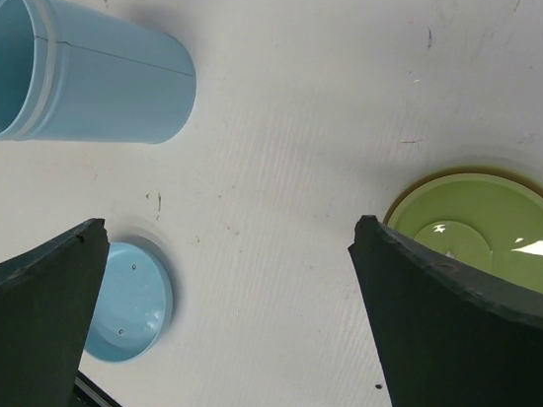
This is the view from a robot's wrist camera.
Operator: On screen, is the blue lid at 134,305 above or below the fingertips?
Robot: Below.
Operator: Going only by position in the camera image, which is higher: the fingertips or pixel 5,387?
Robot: The fingertips.
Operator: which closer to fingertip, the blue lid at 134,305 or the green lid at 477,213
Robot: The green lid.
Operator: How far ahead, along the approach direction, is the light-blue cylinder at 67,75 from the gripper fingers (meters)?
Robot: 0.140 meters.
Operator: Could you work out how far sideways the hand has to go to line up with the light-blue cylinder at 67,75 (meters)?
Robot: 0.103 meters left.
